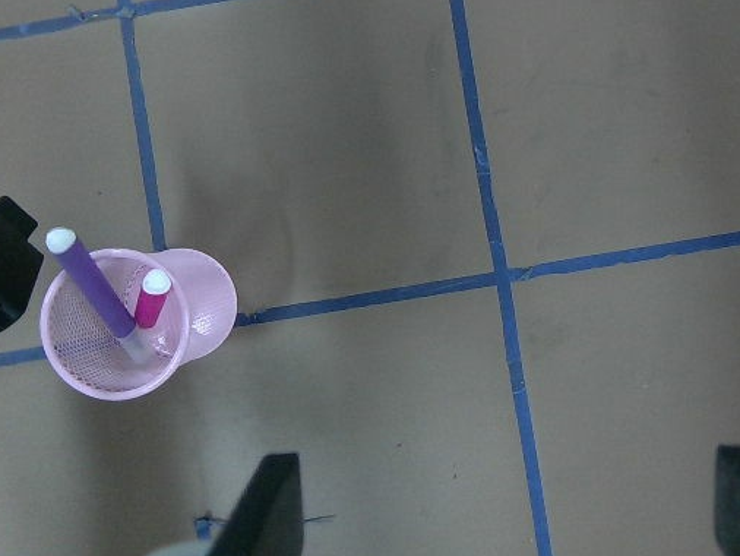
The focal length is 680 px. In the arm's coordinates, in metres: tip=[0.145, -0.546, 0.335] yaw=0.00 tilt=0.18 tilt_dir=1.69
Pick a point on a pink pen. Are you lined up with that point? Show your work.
Pink pen: pixel (155, 284)
Going straight down, the gripper lands at: (482, 329)
Offset right in the picture ≈ -0.189 m
Offset up in the picture ≈ 0.039 m
Picture right, in the arm's axes = (cos(yaw), sin(yaw)) = (cos(0.00), sin(0.00)) = (1.000, 0.000)
Picture up, in the arm's axes = (-sin(yaw), cos(yaw)) = (0.000, 1.000)
Move = offset right × picture right + offset up × picture up = -0.189 × (1.000, 0.000) + 0.039 × (0.000, 1.000) = (-0.189, 0.039) m
Goal = tip + move = (0.145, -0.546) + (-0.189, 0.039) = (-0.044, -0.507) m
Distance to move = √((-0.189)² + 0.039²) = 0.193 m
Lined up (within 0.02 m)? 0.193 ≥ 0.02, so no
